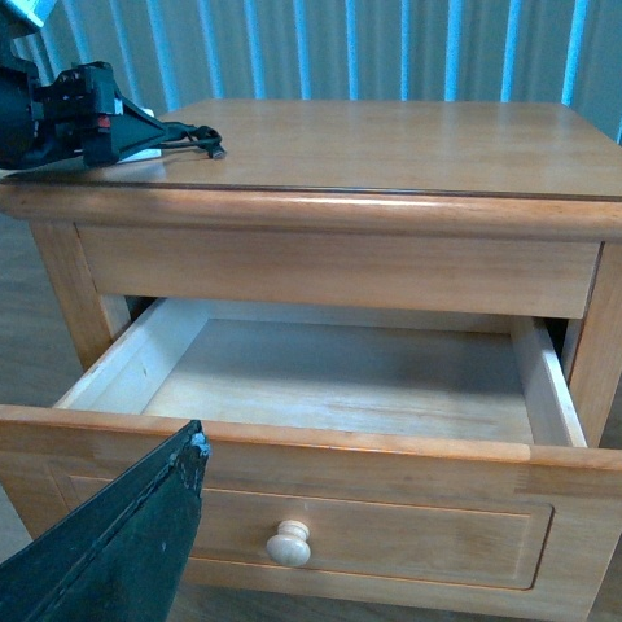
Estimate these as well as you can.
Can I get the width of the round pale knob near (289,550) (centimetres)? 2.3 centimetres
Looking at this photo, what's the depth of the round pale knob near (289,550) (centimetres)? 28.6 centimetres
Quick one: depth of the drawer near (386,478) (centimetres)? 27.2 centimetres
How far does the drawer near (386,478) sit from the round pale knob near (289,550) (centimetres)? 7.1 centimetres
